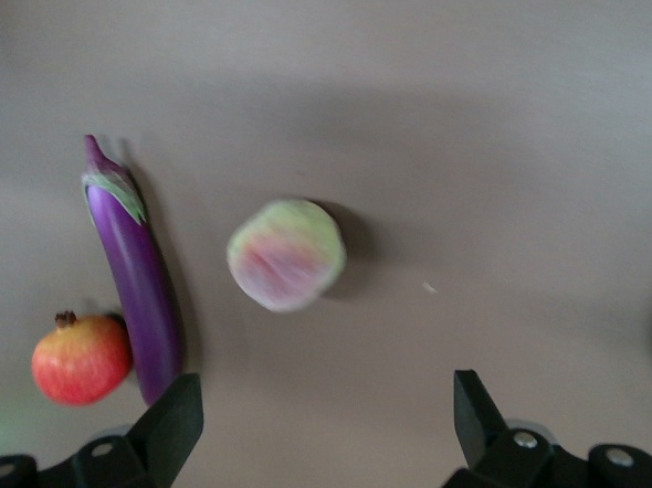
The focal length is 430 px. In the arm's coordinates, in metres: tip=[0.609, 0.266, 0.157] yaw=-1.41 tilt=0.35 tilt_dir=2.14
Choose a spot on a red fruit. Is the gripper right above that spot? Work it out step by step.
Red fruit: pixel (82, 360)
Where the gripper would land: (406, 257)
Offset right in the image ≈ -0.263 m
Offset up in the image ≈ -0.098 m
Image right, in the arm's axes = (cos(yaw), sin(yaw)) = (cos(-1.41), sin(-1.41)) = (0.160, -0.987)
Image up, in the arm's axes = (-sin(yaw), cos(yaw)) = (0.987, 0.160)
Move = offset right × image right + offset up × image up = -0.263 × (0.160, -0.987) + (-0.098) × (0.987, 0.160) = (-0.139, 0.244) m
New position = tip + move = (0.609, 0.266) + (-0.139, 0.244) = (0.470, 0.510) m
Distance to move = √((-0.139)² + 0.244²) = 0.281 m
Lined up (within 0.02 m)? 0.281 ≥ 0.02, so no
